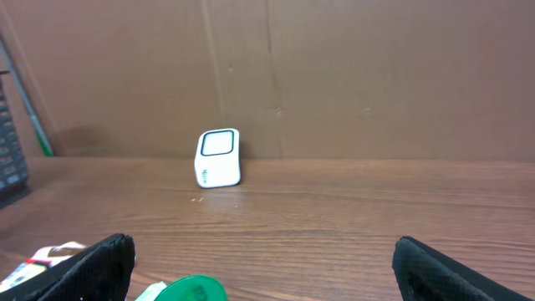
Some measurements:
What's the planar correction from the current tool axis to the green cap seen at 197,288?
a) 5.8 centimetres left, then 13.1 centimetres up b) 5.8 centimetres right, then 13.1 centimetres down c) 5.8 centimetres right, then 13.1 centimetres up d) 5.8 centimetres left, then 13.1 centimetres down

d

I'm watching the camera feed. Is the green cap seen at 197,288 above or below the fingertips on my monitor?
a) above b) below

b

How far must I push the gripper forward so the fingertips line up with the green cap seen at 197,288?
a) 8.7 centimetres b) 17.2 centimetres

a

